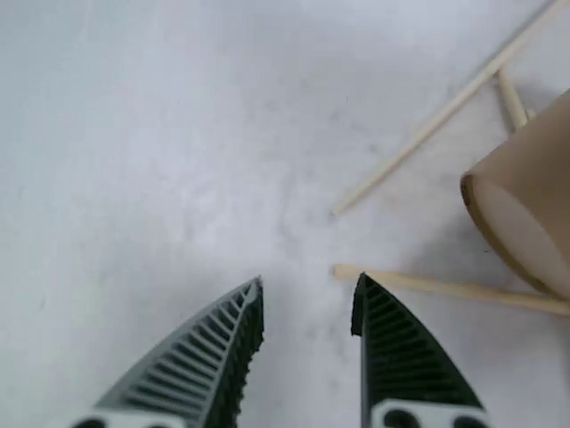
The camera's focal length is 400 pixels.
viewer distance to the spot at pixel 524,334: 14.7 centimeters
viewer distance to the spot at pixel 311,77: 19.4 centimeters
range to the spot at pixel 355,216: 17.1 centimeters
